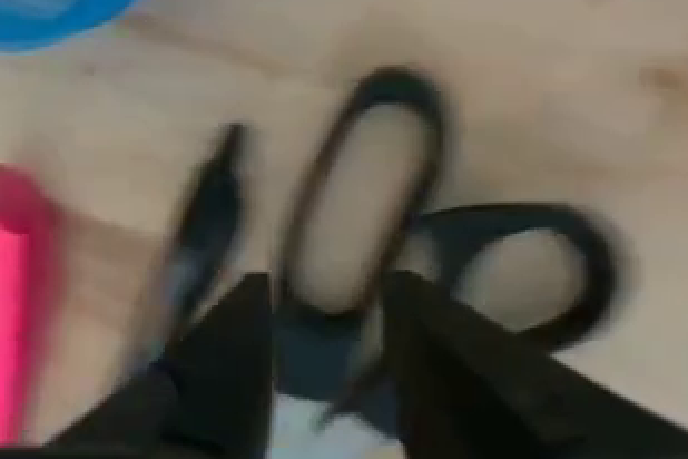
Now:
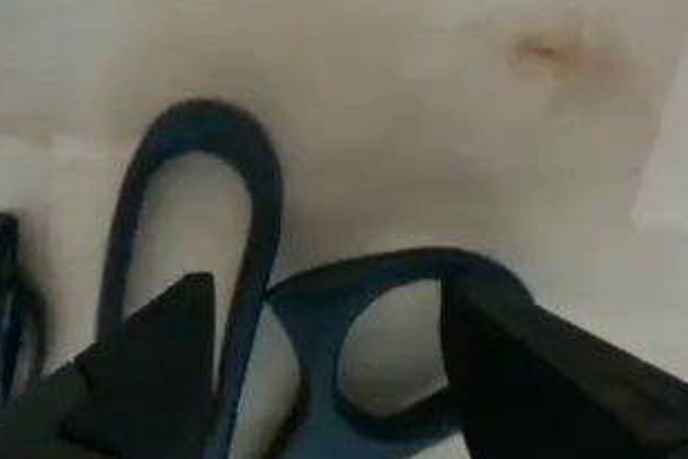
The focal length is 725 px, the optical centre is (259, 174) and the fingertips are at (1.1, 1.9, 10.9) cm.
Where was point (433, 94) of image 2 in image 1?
[572, 95]
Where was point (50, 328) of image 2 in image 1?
[241, 221]
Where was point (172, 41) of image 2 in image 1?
[391, 19]
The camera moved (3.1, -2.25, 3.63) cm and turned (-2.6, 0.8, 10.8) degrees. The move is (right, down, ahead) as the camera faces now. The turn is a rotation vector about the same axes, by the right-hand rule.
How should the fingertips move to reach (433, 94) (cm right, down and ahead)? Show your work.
In image 1: (572, 95)
Lens distortion: small
With the camera's turn undone = (572, 95) rotated by (2.6, -0.8, -10.8) degrees = (539, 6)
Shift in x = 539 - 433 = 106 px
Pixels from centre = 539 - 259 = 280 px
Depth = (focal length · move right - pixels from centre · move ahead) / shift = (725 · 3.1 - 280 · 3.63) / 106 = (2247.5 - 1016.4) / 106 = 1231.1 / 106 = 11.6 cm
Right of the camera = (x - centre x) · depth / focal length = (433 - 259) · 11.6 / 725 = 2.8 cm
Down from the camera = (y - centre y) · depth / focal length = (94 - 174) · 11.6 / 725 = -1.3 cm
From the fingertips = (right, down, depth) - fingertips = (2.8, -1.3, 11.6) - (1.1, 1.9, 10.9) = (1.7, -3.2, 0.7) cm
Between the fingers? no
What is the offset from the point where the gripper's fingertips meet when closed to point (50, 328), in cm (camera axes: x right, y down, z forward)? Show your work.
In image 1: (241, 221)
Lens distortion: small
With the camera's turn undone = (241, 221) rotated by (2.6, -0.8, -10.8) degrees = (237, 192)
Shift in x = 237 - 50 = 187 px
Pixels from centre = 237 - 259 = -22 px
Depth = (focal length · move right - pixels from centre · move ahead) / shift = (725 · 3.1 - (-22) · 3.63) / 187 = (2247.5 - (-79.86)) / 187 = 2327.36 / 187 = 12.4 cm
Right of the camera = (x - centre x) · depth / focal length = (50 - 259) · 12.4 / 725 = -3.6 cm
Down from the camera = (y - centre y) · depth / focal length = (328 - 174) · 12.4 / 725 = 2.6 cm
From the fingertips = (right, down, depth) - fingertips = (-3.6, 2.6, 12.4) - (1.1, 1.9, 10.9) = (-4.7, 0.7, 1.5) cm
Between the fingers? maybe
